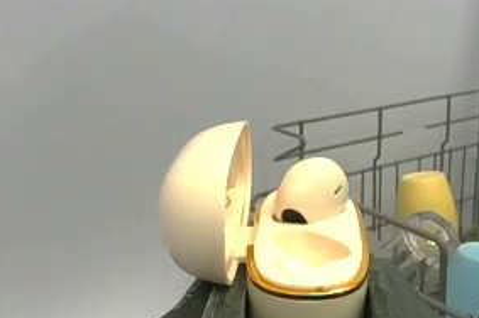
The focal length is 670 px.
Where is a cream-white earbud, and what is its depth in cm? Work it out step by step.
Pixel: (312, 193)
Edge pixels: (278, 190), (347, 190)
Apparent span = 347 - 278 = 69 px
Physical span ~ 1.4 cm
Depth = focal length * physical span / apparent span = 670 * 1.4 / 69 = 13.6 cm
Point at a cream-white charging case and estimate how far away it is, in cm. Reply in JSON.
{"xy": [308, 269], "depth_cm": 11.6}
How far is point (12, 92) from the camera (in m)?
0.614
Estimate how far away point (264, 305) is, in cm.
11.4
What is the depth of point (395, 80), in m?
0.894
